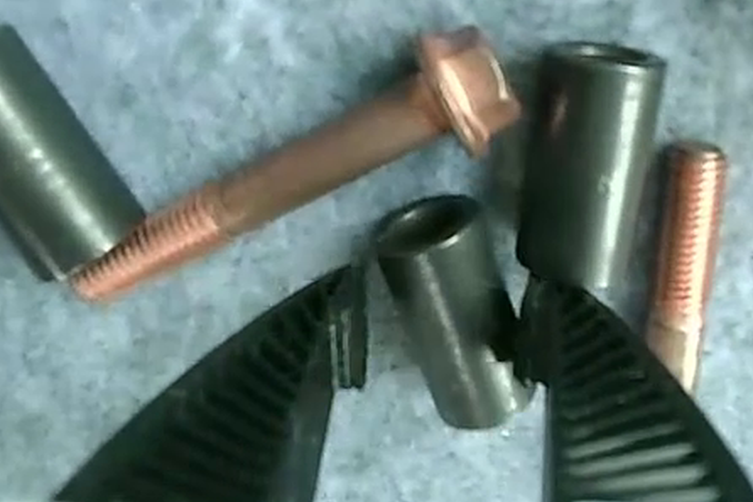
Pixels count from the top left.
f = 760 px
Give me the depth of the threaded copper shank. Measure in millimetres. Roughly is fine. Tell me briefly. 123 mm.
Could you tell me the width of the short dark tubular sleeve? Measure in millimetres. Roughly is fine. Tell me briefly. Roughly 17 mm.
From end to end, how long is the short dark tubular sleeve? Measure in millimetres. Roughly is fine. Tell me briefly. I'd say 38 mm.
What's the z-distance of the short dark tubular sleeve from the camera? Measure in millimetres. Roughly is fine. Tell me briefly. Its depth is about 114 mm.
